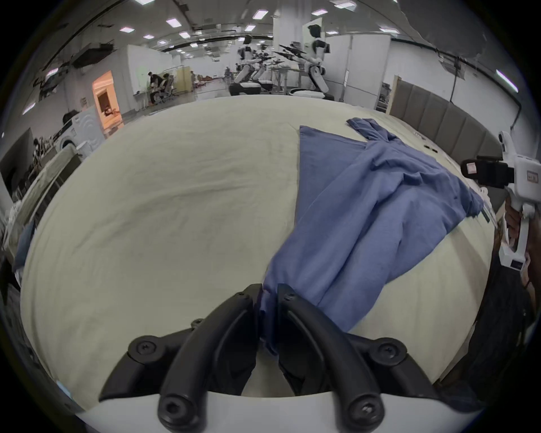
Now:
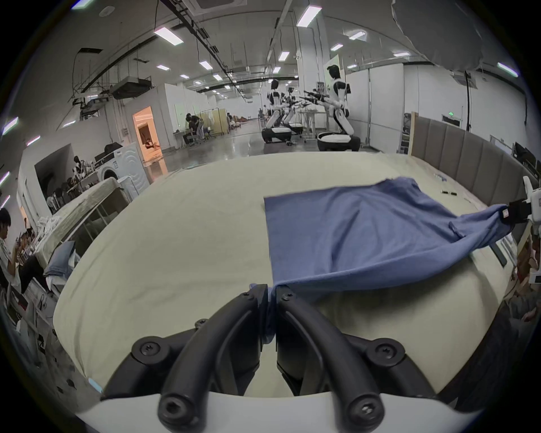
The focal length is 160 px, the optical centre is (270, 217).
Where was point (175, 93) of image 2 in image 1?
[137, 54]
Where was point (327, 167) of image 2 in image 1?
[308, 105]
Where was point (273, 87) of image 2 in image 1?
[245, 42]
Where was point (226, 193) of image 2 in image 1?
[195, 121]
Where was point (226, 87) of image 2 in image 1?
[193, 45]
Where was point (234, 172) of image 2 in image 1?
[203, 107]
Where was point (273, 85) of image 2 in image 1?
[245, 40]
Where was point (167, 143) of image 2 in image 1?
[127, 106]
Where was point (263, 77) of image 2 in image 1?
[233, 35]
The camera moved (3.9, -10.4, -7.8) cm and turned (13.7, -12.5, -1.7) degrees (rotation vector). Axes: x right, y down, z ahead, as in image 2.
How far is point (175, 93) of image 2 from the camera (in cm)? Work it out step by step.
Match in image 1: (137, 54)
Lens distortion: too large to triangulate
Depth ≈ 477.3 cm
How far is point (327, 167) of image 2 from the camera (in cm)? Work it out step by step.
Match in image 1: (308, 105)
Lens distortion: too large to triangulate
Depth ≈ 70.8 cm
